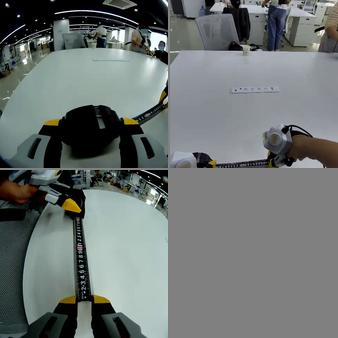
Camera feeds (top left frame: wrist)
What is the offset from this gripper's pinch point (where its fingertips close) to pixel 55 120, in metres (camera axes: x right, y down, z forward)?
(-0.059, -0.010, -0.024)

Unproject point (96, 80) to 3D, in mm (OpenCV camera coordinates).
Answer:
(49, -12, 286)

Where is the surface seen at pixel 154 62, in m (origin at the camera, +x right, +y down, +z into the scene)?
(0.918, -0.295, 0.615)

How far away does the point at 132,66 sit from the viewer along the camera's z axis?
42.3 centimetres

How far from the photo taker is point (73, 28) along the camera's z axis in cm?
514.6

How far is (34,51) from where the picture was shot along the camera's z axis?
180.35 inches

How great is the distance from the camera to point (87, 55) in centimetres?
63.5

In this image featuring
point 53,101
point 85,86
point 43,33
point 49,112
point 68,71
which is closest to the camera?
point 49,112

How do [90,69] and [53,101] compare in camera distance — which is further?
[90,69]

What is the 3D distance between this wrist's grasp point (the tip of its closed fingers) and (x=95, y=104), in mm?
81

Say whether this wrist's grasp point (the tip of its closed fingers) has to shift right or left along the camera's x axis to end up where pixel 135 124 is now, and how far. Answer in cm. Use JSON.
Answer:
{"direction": "right", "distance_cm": 4.6}

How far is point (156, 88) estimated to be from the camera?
21.8cm

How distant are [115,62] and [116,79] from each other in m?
0.237

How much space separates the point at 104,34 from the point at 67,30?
8.289ft

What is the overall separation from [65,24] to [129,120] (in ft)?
15.460

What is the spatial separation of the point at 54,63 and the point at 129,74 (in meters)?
0.487

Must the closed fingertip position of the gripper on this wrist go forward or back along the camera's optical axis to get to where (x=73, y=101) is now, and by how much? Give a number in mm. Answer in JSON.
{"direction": "forward", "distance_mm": 92}

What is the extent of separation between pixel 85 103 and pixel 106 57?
1.651ft

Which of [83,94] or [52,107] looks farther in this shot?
[83,94]

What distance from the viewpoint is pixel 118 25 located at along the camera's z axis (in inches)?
169.74

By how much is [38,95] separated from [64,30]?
4.465m

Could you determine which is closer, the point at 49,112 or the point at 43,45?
the point at 49,112

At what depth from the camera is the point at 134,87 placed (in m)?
0.241

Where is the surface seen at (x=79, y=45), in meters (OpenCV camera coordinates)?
(-0.099, -0.673, 1.172)

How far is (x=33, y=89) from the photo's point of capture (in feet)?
0.844

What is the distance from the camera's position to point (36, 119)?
0.152 m

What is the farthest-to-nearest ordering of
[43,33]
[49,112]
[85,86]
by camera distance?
1. [43,33]
2. [85,86]
3. [49,112]
